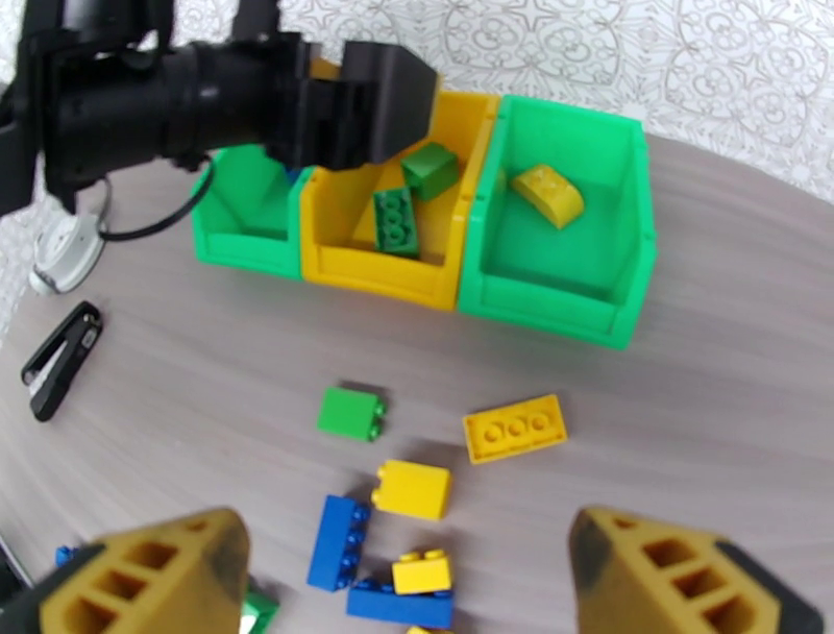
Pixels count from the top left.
1. A cursor meant for the blue brick seen at (339, 542) was placed on the flat yellow brick seen at (515, 429) by mistake. Which direction, as seen in this photo, corrects it: left or right?
Left
2. If pixels are streamed from the bottom row upward, does the flat yellow brick seen at (515, 429) arrive after the blue brick seen at (339, 542)?
Yes
3. Scanning the image from right to left, would you reach the blue brick seen at (339, 542) after or before the gripper?
After
4. To guide a person at the camera from the green brick seen at (351, 414) to the flat yellow brick seen at (515, 429), do I say go left or right?
Right
